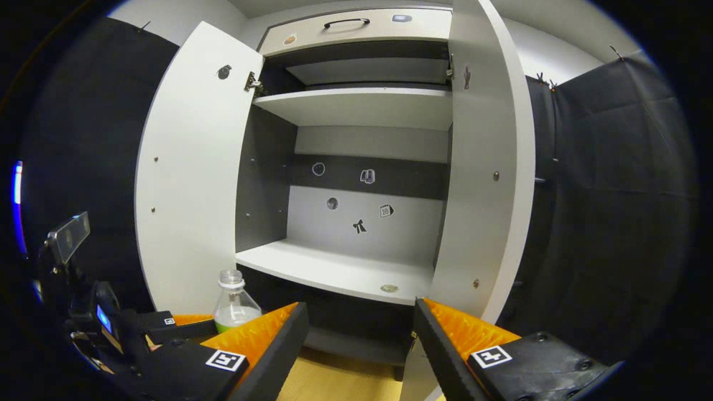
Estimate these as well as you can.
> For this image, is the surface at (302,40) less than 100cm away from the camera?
Yep.
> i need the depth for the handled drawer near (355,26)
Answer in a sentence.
The distance from the camera to the handled drawer near (355,26) is 40cm.
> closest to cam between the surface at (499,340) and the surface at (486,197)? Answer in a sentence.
Comparing the surface at (499,340) with the surface at (486,197), the nearer to the camera is the surface at (499,340).
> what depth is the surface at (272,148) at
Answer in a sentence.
Relative to the camera, the surface at (272,148) sits at a depth of 61cm.
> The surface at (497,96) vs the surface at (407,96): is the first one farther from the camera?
Nope.
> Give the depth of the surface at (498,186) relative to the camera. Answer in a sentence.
Looking through the camera, the surface at (498,186) is about 15cm away.
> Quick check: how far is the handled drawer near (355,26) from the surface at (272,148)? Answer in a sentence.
A string stretched from the handled drawer near (355,26) to the surface at (272,148) would measure 43cm.
